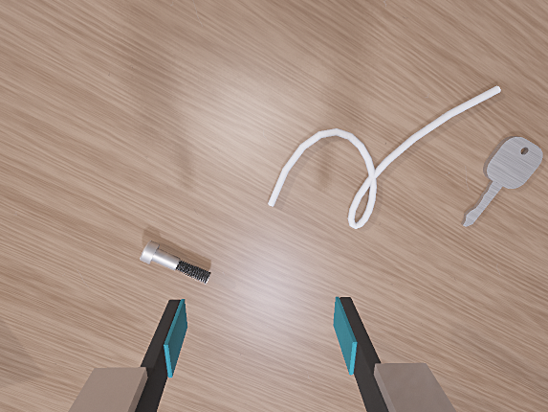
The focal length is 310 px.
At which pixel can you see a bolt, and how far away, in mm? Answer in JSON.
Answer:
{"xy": [172, 263], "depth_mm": 172}

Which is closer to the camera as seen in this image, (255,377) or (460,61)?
(460,61)

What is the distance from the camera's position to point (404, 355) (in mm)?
215

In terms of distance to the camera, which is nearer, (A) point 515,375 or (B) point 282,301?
(B) point 282,301

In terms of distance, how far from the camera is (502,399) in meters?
0.233

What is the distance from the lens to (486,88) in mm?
156

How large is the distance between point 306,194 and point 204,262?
74 mm

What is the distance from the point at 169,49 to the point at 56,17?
2.06 inches

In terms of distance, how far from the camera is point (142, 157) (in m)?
0.160

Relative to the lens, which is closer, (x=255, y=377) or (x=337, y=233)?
(x=337, y=233)

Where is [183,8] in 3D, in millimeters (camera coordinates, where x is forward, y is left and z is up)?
(137, 42, 91)

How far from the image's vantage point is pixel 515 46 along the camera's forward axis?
0.490ft

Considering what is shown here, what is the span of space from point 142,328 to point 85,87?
0.486 feet

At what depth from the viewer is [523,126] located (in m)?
0.163

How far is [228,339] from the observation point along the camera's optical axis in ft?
0.670

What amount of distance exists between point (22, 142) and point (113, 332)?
12.8 centimetres

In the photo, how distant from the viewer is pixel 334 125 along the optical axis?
15.8cm

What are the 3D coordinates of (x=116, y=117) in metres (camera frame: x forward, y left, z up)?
(0.152, 0.081, 0.045)

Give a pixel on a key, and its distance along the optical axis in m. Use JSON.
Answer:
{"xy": [506, 171], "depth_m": 0.168}
